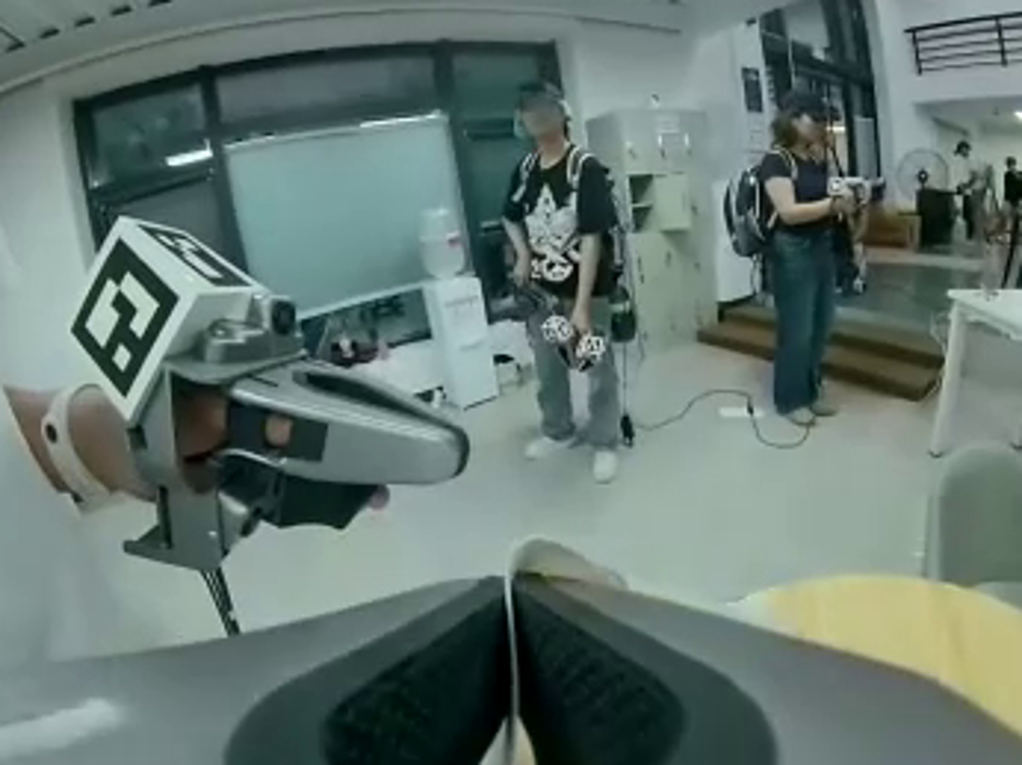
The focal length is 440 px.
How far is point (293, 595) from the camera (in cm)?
157.6
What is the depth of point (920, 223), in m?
4.94
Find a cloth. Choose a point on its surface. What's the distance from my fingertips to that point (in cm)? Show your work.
Where the fingertips would meet: at (486, 564), depth ≈ 10.7 cm
Cloth: at (556, 211), depth ≈ 176.5 cm
Forward = object depth - fingertip depth = 176.5 - 10.7 = 165.8 cm
Right of the fingertips ≈ 18.3 cm
Down from the fingertips ≈ -64.4 cm
Straight-line distance = √(forward² + right² + down²) = √(165.8² + 18.3² + (-64.4)²) = 178.8 cm
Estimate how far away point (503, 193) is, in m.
3.43
